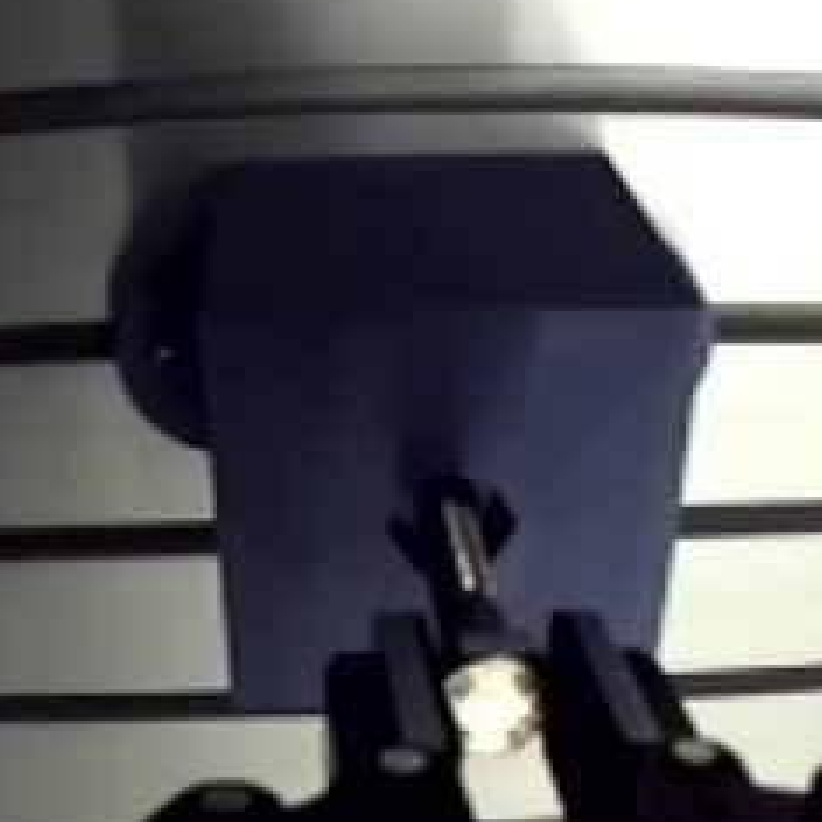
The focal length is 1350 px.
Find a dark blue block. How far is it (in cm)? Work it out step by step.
Position in the image: (452, 323)
Endpoints: (211, 442), (692, 398)
Size in the image = √((692 − 211)² + (442 − 398)²) = 483 px
True size ≈ 7.4 cm
Depth = focal length × true size ÷ size in the image = 1350 × 7.4 ÷ 483 = 20.7 cm
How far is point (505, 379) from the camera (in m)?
0.20
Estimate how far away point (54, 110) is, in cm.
25.1
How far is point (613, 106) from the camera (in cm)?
24.2
